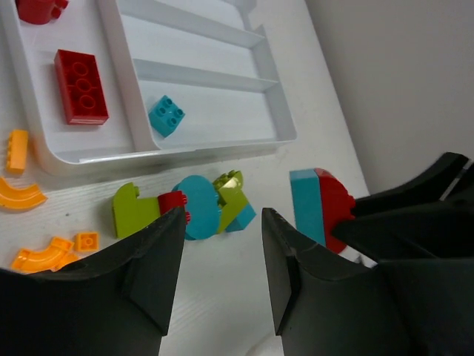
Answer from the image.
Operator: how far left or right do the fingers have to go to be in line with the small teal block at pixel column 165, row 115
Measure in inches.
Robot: 2.9 to the left
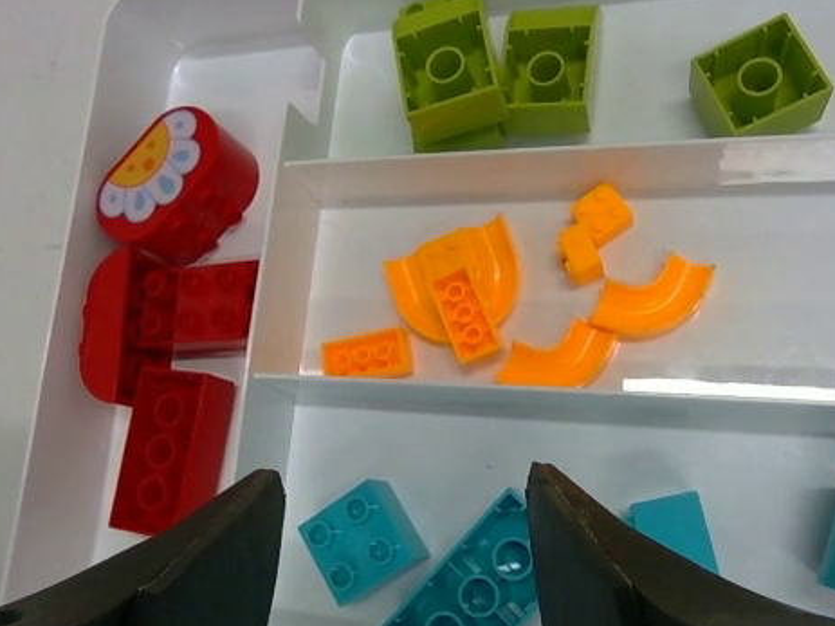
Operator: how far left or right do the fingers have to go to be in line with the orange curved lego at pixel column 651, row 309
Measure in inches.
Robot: 3.1 to the right
